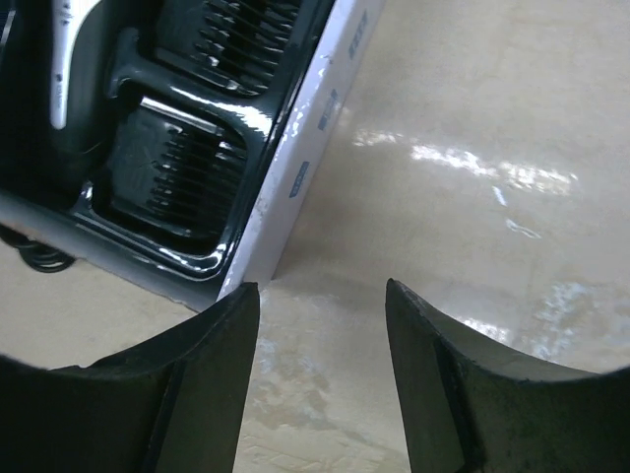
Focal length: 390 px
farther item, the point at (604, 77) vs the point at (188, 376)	point at (604, 77)
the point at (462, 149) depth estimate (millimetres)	177
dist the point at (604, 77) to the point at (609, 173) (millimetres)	41
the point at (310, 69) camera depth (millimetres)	130
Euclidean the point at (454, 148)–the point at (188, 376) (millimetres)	151
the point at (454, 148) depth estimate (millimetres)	178
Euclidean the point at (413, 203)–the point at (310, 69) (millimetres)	83
